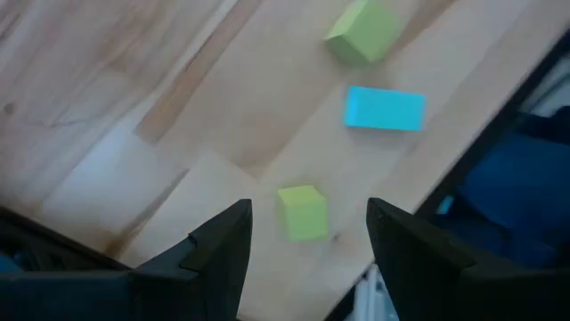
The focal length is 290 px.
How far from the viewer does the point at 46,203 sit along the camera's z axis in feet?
0.606

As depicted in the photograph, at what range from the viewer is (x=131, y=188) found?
0.197 meters

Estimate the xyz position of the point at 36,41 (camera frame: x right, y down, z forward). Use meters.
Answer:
(-0.140, -0.068, 0.160)

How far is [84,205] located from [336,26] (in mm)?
212

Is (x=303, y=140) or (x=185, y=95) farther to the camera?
(x=303, y=140)

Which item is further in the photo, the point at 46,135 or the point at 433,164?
the point at 433,164

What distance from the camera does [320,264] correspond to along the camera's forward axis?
0.263 m

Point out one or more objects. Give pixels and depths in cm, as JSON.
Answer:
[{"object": "teal bar", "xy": [384, 109], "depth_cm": 21.4}, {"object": "light green cube", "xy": [303, 212], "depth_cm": 20.3}]

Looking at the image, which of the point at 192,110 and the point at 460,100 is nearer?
the point at 192,110

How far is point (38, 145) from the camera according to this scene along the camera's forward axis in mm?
174

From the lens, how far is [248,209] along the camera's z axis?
9.6cm

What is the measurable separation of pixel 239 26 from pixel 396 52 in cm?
12.3

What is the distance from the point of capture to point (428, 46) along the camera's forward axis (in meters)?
0.232

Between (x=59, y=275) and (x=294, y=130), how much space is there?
19.1cm

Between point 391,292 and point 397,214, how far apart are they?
0.94 inches

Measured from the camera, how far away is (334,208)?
250 mm

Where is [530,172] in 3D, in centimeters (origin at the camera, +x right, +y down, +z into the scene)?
(22.3, 0.8, 26.2)

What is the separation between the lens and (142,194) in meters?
0.201
